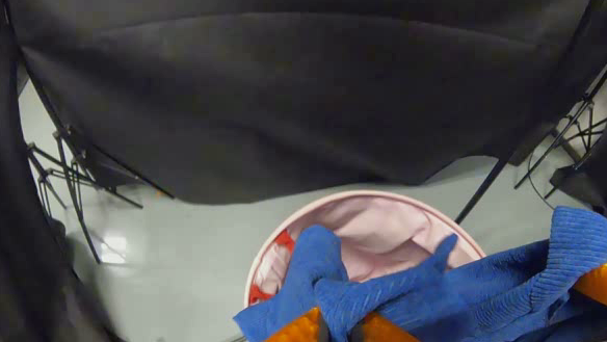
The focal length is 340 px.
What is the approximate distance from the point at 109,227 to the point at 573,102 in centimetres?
131.8

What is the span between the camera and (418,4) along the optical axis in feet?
1.590

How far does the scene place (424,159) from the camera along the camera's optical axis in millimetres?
818

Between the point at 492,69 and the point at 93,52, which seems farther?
the point at 492,69

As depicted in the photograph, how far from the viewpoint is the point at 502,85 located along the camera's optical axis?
63.0cm

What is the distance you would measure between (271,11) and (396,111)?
1.179 ft

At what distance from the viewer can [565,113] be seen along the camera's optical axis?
23.58 inches

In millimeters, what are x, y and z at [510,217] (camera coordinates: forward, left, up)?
(881, -641, -166)

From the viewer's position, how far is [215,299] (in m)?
0.773

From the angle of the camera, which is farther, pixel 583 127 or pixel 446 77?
pixel 583 127

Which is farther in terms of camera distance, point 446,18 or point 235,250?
point 235,250

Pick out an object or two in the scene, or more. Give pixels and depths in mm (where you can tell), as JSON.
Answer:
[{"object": "blue cloth", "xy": [467, 299]}, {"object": "grey floor", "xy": [176, 273], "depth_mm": 812}, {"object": "round hamper", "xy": [290, 232]}]

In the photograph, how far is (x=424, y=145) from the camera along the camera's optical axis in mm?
782

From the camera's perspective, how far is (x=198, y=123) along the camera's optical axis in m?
0.659

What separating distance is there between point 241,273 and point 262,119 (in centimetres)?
45.1

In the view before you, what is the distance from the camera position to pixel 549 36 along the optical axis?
1.695 feet

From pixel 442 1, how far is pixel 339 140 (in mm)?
407

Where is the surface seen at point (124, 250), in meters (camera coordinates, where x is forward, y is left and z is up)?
(0.849, 0.530, -0.255)
